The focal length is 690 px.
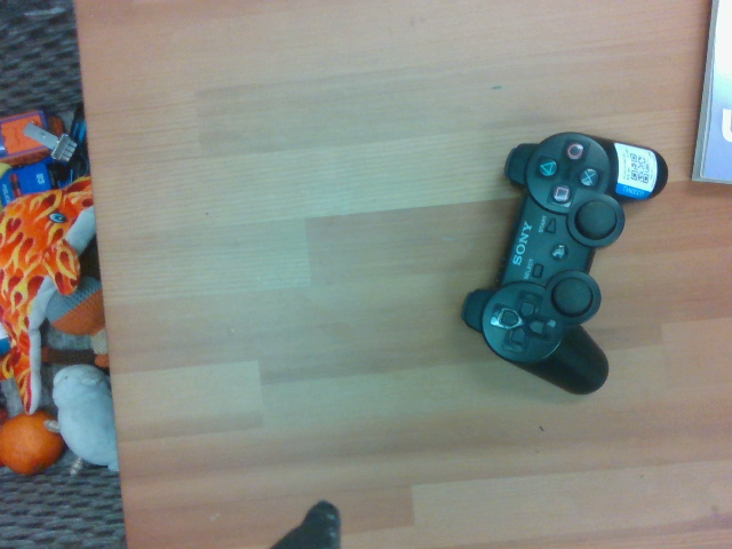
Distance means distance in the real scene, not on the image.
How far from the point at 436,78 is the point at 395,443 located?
0.222 meters

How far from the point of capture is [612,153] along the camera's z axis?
14.83 inches

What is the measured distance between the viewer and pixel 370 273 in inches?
16.60

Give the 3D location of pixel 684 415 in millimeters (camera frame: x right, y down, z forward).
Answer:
(189, 88, 417)

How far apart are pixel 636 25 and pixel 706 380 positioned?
21.6cm

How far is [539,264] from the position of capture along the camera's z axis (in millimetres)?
378

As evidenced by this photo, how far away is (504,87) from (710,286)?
0.562 feet

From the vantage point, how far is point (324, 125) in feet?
1.389

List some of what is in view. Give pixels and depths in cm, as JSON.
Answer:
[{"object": "gamepad", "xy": [559, 263], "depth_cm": 37.6}]

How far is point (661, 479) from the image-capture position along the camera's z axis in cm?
41.6

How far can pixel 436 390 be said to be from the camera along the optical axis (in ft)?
1.377

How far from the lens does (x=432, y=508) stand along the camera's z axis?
0.418 metres

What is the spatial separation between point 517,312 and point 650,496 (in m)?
0.148

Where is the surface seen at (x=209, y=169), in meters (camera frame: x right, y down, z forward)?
(-0.096, -0.060, 0.425)

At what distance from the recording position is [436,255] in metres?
0.421
